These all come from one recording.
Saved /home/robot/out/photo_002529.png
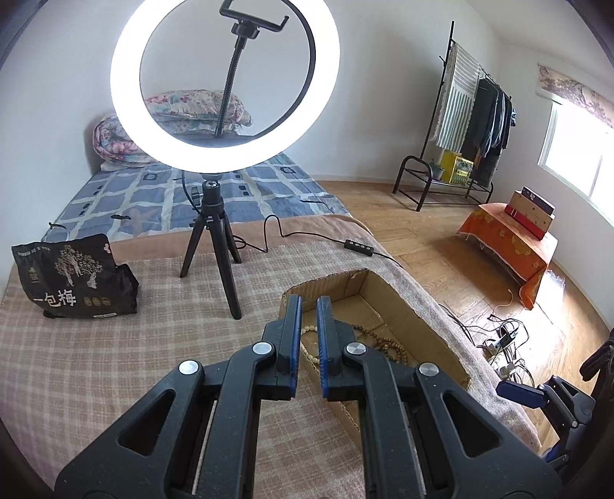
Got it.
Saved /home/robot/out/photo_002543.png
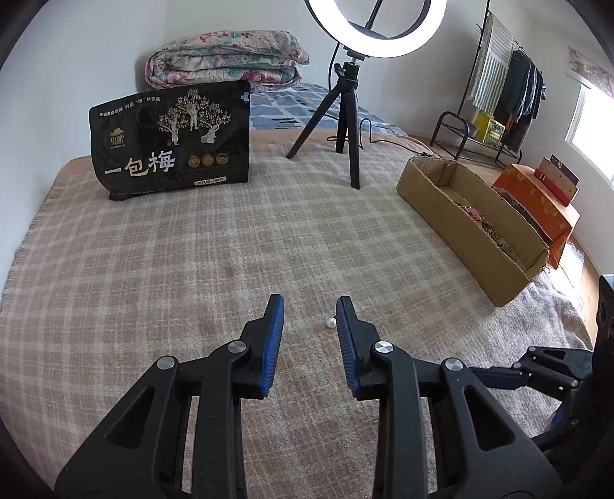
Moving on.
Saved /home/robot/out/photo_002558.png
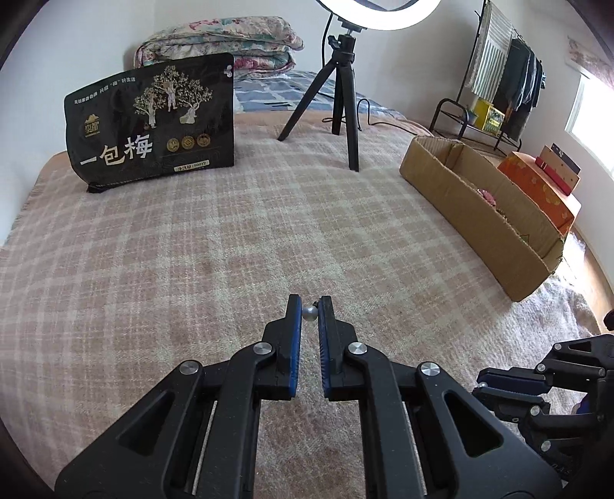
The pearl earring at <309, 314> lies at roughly 114 millimetres from the camera.
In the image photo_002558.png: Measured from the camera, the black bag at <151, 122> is 209 millimetres away.
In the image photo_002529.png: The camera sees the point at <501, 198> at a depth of 2143 millimetres.
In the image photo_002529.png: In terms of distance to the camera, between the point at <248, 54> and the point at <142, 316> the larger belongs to the point at <248, 54>.
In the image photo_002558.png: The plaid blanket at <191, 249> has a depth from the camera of 188 millimetres.
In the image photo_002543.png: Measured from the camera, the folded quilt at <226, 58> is 750 millimetres away.
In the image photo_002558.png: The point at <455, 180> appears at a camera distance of 231 millimetres.
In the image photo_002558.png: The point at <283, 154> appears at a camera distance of 321 millimetres.
